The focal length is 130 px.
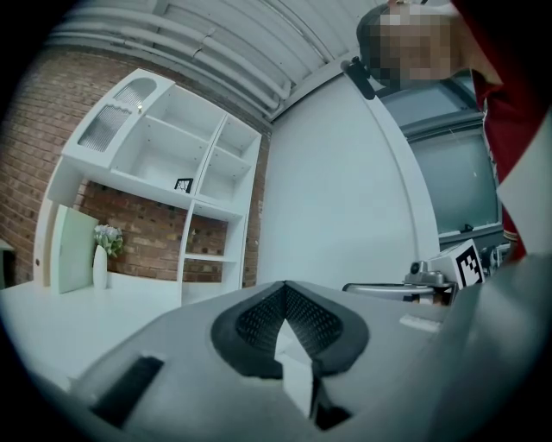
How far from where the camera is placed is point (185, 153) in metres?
0.654

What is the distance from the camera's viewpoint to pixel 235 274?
640 mm

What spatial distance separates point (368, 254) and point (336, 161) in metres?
0.602

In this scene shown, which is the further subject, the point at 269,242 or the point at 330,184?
the point at 269,242

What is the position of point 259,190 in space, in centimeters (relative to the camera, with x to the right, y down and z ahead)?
(-18.2, -28.6, 120.9)

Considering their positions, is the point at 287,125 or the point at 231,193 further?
the point at 287,125

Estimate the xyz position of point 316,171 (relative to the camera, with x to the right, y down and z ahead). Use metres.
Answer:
(0.272, -0.347, 0.867)

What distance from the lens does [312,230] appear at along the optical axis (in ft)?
2.593

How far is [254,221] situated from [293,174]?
517 mm

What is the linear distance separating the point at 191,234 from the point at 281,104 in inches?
60.67

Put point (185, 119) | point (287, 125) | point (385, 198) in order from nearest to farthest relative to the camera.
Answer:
1. point (385, 198)
2. point (185, 119)
3. point (287, 125)

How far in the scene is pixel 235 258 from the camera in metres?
0.661

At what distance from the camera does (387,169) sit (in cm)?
54.0

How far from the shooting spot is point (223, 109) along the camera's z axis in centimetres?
101.5

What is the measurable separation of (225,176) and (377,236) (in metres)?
1.018

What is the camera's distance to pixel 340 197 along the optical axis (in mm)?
711

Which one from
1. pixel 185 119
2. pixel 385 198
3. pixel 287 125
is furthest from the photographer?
pixel 287 125

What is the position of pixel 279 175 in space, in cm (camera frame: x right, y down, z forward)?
(0.6, -40.7, 114.7)

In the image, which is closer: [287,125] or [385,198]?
[385,198]

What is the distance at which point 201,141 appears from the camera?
58.1 cm

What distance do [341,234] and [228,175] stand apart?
2.785 ft

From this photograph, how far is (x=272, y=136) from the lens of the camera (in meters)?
1.431

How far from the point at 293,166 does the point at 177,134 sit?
851mm
